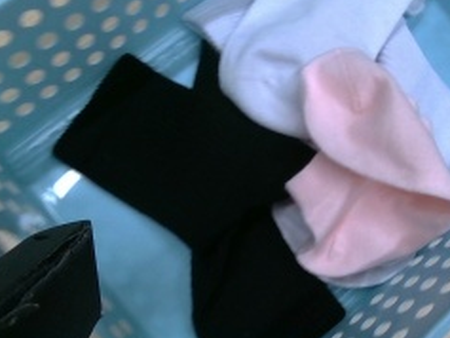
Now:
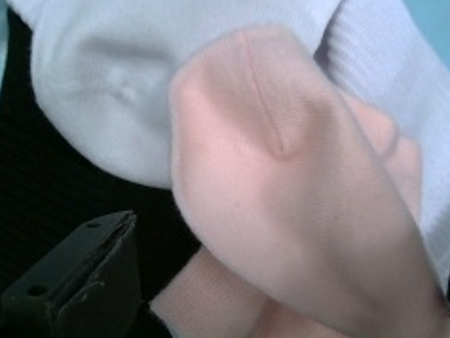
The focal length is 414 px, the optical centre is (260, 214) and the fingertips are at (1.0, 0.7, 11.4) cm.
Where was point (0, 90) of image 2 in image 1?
[194, 80]
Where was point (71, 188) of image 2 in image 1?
[233, 131]
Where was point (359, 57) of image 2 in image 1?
[395, 72]
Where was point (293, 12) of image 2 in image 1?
[360, 46]
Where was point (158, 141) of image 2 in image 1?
[285, 106]
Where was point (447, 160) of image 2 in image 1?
[449, 138]
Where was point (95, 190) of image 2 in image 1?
[247, 130]
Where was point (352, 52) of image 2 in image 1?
[391, 69]
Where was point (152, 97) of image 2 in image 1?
[285, 83]
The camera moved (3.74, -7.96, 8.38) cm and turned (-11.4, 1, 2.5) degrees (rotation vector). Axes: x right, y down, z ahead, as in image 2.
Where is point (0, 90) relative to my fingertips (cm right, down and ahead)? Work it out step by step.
In image 1: (194, 80)
Lens distortion: small
Without the rotation = (194, 80) rotated by (11.4, -1, -2.5) degrees = (172, -16)
Shift in x = 172 − 0 = 172 px
Pixels from centre = 172 − 260 = -88 px
Depth = (focal length × move right − pixels from centre × move ahead) / shift = (414 × 3.74 − (-88) × 8.38) / 172 = (1548.36 − (-737.44)) / 172 = 2285.8 / 172 = 13.3 cm
Right of the camera = (x − centre x) × depth / focal length = (0 − 260) × 13.3 / 414 = -8.4 cm
Down from the camera = (y − centre y) × depth / focal length = (90 − 214) × 13.3 / 414 = -4.0 cm
Offset = (right, down, depth) − fingertips = (-8.4, -4.0, 13.3) − (1.0, 0.7, 11.4) = (-9.4, -4.7, 1.9) cm
Is that point where the fingertips would close? no
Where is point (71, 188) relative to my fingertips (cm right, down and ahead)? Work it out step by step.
In image 1: (233, 131)
Lens distortion: small
Without the rotation = (233, 131) rotated by (11.4, -1, -2.5) degrees = (218, 42)
Shift in x = 218 − 71 = 147 px
Pixels from centre = 218 − 260 = -42 px
Depth = (focal length × move right − pixels from centre × move ahead) / shift = (414 × 3.74 − (-42) × 8.38) / 147 = (1548.36 − (-351.96)) / 147 = 1900.32 / 147 = 12.9 cm
Right of the camera = (x − centre x) × depth / focal length = (71 − 260) × 12.9 / 414 = -5.9 cm
Down from the camera = (y − centre y) × depth / focal length = (188 − 214) × 12.9 / 414 = -0.8 cm
Offset = (right, down, depth) − fingertips = (-5.9, -0.8, 12.9) − (1.0, 0.7, 11.4) = (-6.9, -1.5, 1.5) cm
Is that point where the fingertips would close? no
